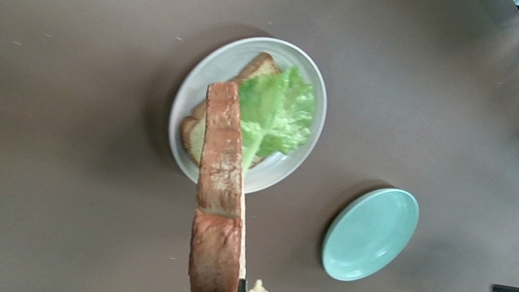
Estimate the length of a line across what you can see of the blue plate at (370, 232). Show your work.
Real size ~ 20.3 cm
Edges: (328, 274), (409, 193)
Size in the image = sqrt((409 - 328)**2 + (274 - 193)**2) = 115 px
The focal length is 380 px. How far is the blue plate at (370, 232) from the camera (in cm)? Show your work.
Depth = focal length * real size / size in the image = 380 * 20.3 / 115 = 67.1 cm
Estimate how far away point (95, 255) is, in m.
0.481
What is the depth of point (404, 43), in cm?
51.2
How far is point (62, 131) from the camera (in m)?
0.389
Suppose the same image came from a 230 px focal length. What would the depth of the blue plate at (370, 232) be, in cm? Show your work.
Depth = focal length * real size / size in the image = 230 * 20.3 / 115 = 40.6 cm
